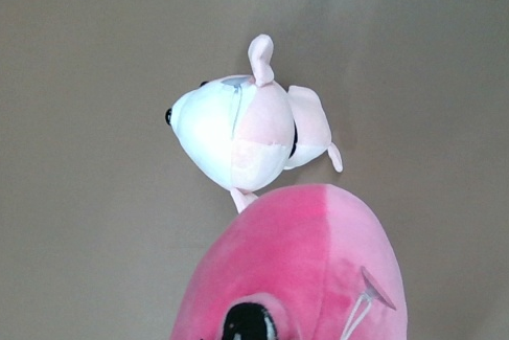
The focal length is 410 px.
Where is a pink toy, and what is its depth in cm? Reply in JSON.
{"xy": [294, 297], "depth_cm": 15.1}
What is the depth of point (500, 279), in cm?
55.3
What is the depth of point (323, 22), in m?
0.456
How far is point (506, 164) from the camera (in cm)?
49.9
